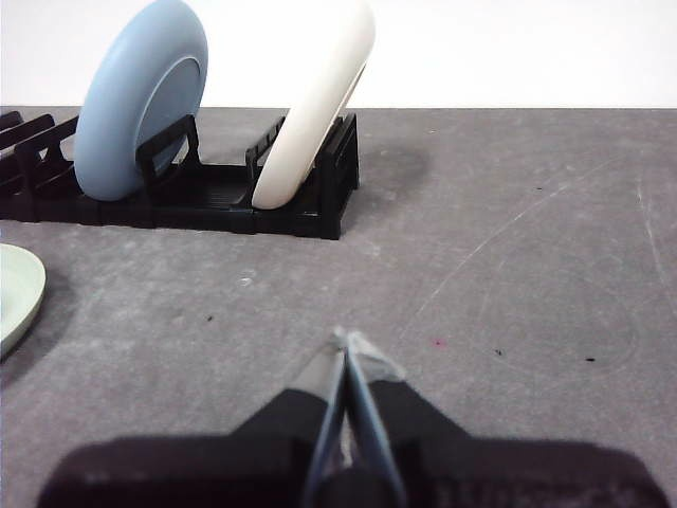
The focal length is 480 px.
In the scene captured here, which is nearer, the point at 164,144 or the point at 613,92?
the point at 164,144

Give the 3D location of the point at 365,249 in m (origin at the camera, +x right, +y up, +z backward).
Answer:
(0.016, 0.003, -0.407)

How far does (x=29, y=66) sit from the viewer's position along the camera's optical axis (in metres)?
0.843

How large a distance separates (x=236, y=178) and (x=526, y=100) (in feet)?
1.520

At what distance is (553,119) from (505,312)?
17.49 inches

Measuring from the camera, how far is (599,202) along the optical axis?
0.455 m

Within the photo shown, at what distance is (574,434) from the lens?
0.810ft

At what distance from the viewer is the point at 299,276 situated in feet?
1.239

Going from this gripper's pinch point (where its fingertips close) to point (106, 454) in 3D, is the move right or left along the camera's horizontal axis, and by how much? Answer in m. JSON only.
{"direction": "left", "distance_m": 0.027}

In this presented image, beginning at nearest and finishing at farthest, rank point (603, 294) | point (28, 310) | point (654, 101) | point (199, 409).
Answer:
point (199, 409) < point (28, 310) < point (603, 294) < point (654, 101)

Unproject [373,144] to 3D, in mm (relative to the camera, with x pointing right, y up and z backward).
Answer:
(35, 141, -619)

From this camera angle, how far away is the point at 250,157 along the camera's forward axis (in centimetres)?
42.1

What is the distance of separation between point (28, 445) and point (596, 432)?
0.984 feet

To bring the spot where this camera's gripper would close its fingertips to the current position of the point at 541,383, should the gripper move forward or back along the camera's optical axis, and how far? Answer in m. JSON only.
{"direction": "forward", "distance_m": 0.142}

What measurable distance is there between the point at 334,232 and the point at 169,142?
19.2 cm

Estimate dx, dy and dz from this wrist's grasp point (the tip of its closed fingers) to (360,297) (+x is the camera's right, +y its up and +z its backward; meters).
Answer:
(0.010, -0.008, -0.218)

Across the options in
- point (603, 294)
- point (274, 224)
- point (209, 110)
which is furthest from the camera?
point (209, 110)

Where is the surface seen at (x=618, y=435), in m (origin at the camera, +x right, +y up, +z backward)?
(0.139, -0.094, -0.245)

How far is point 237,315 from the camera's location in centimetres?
34.0

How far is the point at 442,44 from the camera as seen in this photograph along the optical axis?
70.6 centimetres

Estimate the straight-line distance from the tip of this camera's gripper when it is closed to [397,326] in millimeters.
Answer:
194

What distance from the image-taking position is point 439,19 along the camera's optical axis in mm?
690

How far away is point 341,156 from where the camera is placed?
1.397 ft

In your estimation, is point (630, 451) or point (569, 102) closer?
point (630, 451)

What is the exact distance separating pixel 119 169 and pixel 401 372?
0.976ft

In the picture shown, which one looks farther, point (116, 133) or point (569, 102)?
point (569, 102)

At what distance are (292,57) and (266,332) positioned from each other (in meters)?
0.566
